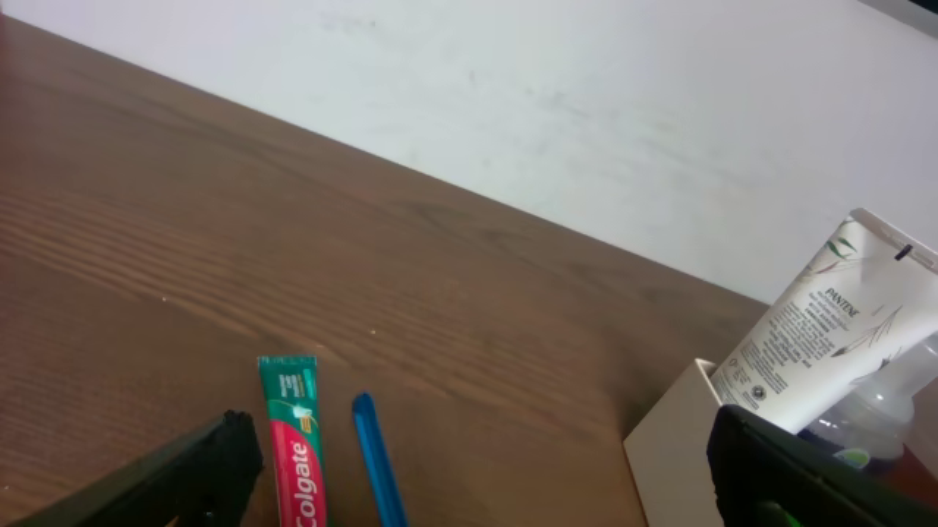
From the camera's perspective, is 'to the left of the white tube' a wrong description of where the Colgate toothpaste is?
no
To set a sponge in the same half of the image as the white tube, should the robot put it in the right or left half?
right
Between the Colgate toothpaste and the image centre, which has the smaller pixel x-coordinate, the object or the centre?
the object
